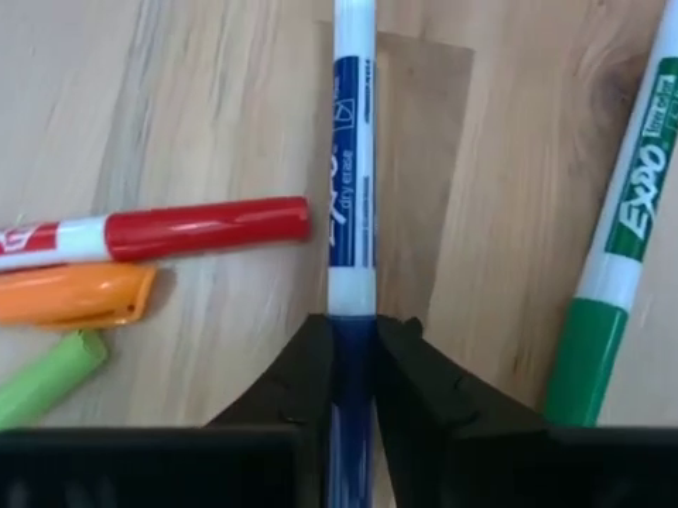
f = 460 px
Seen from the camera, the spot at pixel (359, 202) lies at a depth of 102 mm.
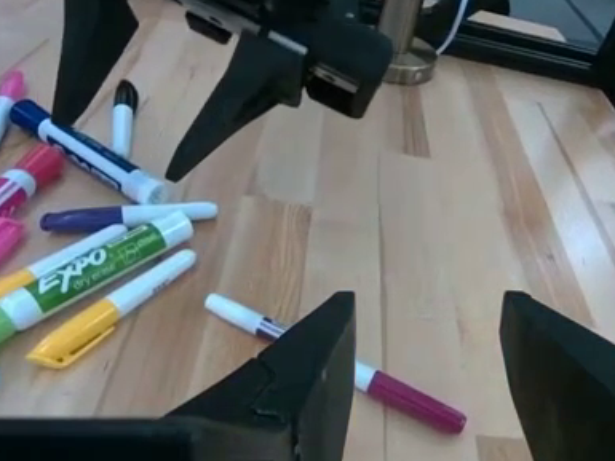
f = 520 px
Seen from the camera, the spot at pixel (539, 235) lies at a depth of 347 mm.
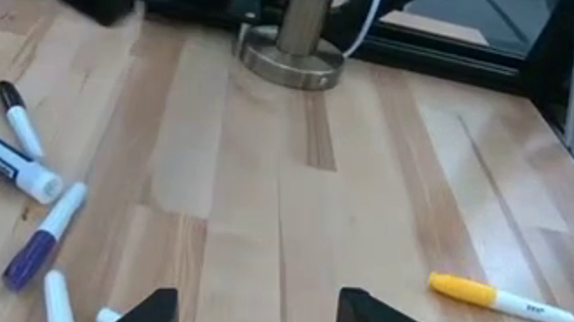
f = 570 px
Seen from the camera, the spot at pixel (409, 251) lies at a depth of 366 mm.
